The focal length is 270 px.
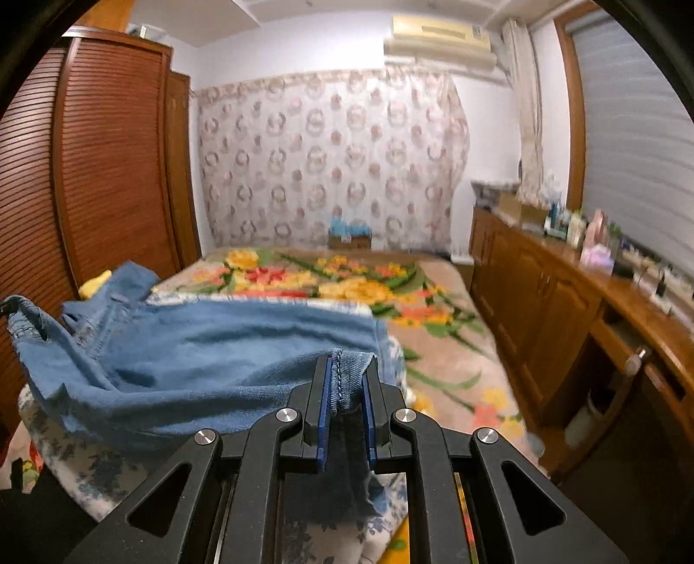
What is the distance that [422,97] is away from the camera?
154.5cm

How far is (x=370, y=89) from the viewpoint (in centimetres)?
158.5

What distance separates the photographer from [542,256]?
1027mm

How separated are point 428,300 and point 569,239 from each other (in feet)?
3.02

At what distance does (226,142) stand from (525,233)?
7.434 ft

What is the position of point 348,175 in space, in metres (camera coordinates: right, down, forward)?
(0.042, -0.923, 1.921)

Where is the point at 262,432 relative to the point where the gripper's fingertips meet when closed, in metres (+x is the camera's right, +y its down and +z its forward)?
(-0.024, 0.001, -0.061)

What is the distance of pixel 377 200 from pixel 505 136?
118.4 centimetres

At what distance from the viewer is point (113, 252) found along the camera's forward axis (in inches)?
35.51

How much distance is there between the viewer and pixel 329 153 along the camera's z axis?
1859mm

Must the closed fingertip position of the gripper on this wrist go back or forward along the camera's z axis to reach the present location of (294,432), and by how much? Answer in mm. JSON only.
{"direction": "back", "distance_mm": 56}

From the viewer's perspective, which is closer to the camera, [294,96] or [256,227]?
[294,96]

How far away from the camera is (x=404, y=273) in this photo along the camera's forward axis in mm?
1286

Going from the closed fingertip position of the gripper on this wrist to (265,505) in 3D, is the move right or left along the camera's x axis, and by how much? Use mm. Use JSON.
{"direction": "left", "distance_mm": 18}

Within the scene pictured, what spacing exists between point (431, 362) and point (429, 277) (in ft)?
2.06

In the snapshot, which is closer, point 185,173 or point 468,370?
point 468,370

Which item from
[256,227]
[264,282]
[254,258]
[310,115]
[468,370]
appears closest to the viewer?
[468,370]

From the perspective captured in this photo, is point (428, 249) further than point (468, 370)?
Yes

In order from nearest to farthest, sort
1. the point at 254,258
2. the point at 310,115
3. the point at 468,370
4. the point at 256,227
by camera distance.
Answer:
1. the point at 468,370
2. the point at 254,258
3. the point at 310,115
4. the point at 256,227

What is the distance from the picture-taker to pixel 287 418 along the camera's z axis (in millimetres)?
75

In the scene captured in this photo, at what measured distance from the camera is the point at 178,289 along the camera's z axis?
1.09 metres

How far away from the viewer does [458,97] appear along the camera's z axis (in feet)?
4.88

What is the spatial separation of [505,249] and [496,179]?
0.73 meters

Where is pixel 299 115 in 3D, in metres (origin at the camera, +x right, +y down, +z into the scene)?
(-0.328, -1.393, 1.739)

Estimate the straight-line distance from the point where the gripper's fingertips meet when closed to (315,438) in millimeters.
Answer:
59

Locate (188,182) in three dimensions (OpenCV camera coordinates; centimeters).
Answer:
(-134.5, -100.9, 197.0)

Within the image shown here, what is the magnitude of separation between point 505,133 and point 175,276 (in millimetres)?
2410
